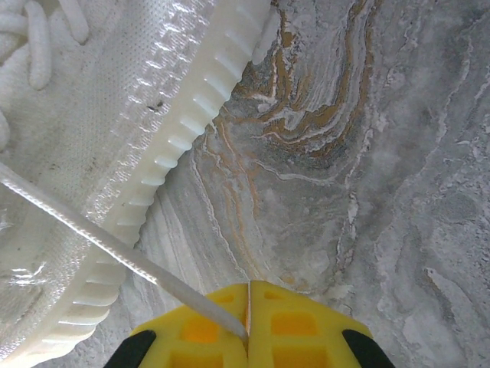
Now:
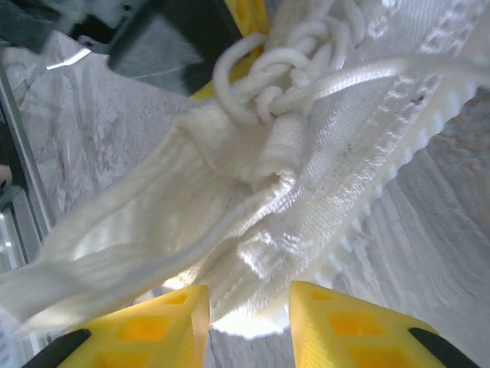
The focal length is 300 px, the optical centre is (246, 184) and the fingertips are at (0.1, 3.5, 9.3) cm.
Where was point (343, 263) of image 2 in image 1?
[114, 276]
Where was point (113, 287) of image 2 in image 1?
out of view
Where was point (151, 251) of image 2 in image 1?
out of view
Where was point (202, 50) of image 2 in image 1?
out of view
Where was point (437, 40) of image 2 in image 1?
[169, 37]
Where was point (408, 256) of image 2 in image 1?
[171, 267]
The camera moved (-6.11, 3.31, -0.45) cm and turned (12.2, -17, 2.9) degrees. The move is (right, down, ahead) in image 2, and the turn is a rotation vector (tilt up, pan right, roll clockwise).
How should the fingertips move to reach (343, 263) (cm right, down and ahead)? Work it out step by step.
In image 1: (114, 276)
Lens distortion: small
Corrected for the turn = (114, 276) rotated by (-12.2, 17, -2.9) degrees = (210, 346)
Parallax in x = 210 − 343 = -133 px
Pixels from centre = 210 − 246 = -36 px
Depth = (focal length × move right − pixels from centre × move ahead) / parallax = (300 × (-6.11) − (-36) × (-0.45)) / (-133) = (-1833 − 16.2) / (-133) = -1849.2 / (-133) = 13.9 cm
Right of the camera = (x − centre x) × depth / focal length = (343 − 246) × 13.9 / 300 = 4.5 cm
Down from the camera = (y − centre y) × depth / focal length = (263 − 184) × 13.9 / 300 = 3.7 cm
Offset = (right, down, depth) − fingertips = (4.5, 3.7, 13.9) − (0.1, 3.5, 9.3) = (4.4, 0.2, 4.6) cm
Between the fingers? no
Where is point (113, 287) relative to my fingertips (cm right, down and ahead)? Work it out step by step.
In image 1: out of view, so can't triangulate
Depth ≈ 7.6 cm
Right of the camera = (x − centre x) × depth / focal length = (113 − 246) × 7.6 / 300 = -3.4 cm
Down from the camera = (y − centre y) × depth / focal length = (287 − 184) × 7.6 / 300 = 2.6 cm
Offset = (right, down, depth) − fingertips = (-3.4, 2.6, 7.6) − (0.1, 3.5, 9.3) = (-3.5, -0.9, -1.7) cm
Between the fingers? maybe
